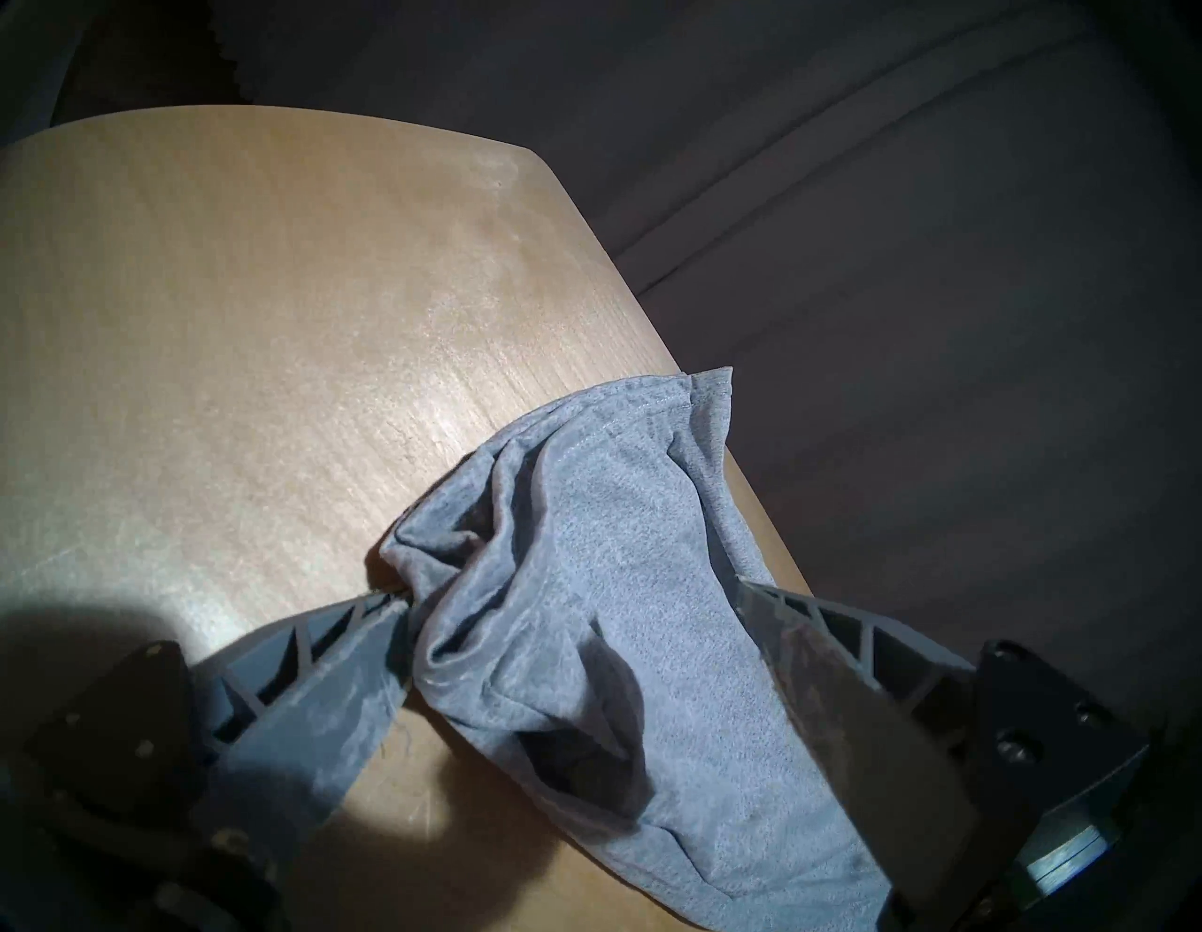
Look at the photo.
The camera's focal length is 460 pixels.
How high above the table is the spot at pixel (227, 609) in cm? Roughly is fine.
About 0 centimetres
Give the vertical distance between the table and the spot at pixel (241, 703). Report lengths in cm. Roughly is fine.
About 3 centimetres
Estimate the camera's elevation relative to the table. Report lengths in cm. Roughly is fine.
About 11 centimetres
